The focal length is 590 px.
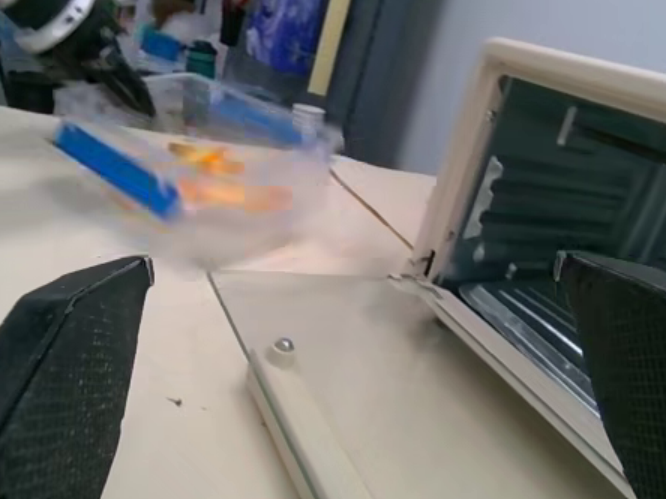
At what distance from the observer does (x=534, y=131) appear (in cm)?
38.5

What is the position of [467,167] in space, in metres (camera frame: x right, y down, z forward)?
(0.086, -0.053, 0.380)

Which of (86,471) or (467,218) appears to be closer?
(86,471)

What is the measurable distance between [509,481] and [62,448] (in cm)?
25.9

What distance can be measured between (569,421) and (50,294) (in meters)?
0.27

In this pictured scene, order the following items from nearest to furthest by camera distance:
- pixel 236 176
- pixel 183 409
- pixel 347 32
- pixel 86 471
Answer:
pixel 86 471 → pixel 183 409 → pixel 236 176 → pixel 347 32

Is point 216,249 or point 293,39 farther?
point 293,39

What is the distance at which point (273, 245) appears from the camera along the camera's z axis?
49.2 centimetres

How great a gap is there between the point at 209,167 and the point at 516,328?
251 mm

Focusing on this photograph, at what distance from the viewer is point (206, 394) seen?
30.6 centimetres

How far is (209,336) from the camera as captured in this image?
1.171ft

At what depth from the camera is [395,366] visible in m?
0.36

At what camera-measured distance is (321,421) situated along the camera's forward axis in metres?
0.26

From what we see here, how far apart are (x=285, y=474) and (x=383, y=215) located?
1.341 feet

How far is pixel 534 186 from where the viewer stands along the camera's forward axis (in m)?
0.41

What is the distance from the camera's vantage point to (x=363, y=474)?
0.891ft

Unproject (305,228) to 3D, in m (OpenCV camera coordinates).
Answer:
(-0.026, -0.020, 0.559)

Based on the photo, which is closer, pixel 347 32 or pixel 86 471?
pixel 86 471

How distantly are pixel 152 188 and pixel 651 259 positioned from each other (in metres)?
0.38

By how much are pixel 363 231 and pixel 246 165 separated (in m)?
0.17

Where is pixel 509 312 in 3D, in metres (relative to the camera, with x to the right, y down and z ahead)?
(0.111, 0.039, 0.374)

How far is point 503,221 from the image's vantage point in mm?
410

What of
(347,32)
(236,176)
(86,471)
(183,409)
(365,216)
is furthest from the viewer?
(347,32)
